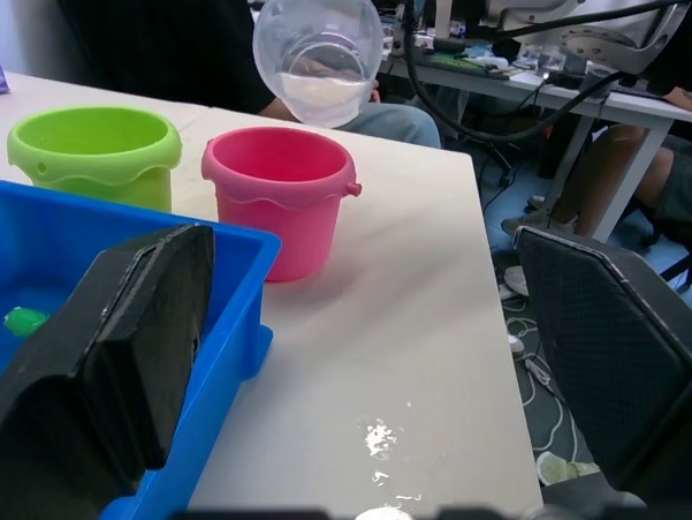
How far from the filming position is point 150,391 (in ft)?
0.20

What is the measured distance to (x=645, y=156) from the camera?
1060 mm

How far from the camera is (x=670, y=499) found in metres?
0.06

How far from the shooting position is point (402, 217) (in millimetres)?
465

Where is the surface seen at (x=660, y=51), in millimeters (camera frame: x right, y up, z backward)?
(202, 134, -289)

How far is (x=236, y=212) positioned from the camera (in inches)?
12.41

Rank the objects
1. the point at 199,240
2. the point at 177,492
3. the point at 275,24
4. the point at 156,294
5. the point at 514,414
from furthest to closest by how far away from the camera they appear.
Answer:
the point at 275,24 → the point at 514,414 → the point at 177,492 → the point at 199,240 → the point at 156,294

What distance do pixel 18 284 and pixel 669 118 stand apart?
1213 mm

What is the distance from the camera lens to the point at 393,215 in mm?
467

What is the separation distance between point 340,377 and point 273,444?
6.3 cm

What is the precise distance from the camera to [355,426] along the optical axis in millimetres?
257

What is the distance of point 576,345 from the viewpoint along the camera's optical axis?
77 millimetres

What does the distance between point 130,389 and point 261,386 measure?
21.8cm

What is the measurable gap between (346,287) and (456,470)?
163mm

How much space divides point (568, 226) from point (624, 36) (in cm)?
132.9

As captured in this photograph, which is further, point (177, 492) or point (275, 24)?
point (275, 24)

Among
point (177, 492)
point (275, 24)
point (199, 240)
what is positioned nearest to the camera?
point (199, 240)

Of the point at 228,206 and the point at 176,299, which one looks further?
the point at 228,206

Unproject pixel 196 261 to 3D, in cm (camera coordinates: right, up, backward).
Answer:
(-2.8, 0.0, -8.4)

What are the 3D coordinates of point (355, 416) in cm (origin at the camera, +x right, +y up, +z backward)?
(0.5, -9.1, -26.2)

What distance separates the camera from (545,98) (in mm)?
1045

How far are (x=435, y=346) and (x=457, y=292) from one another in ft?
0.23
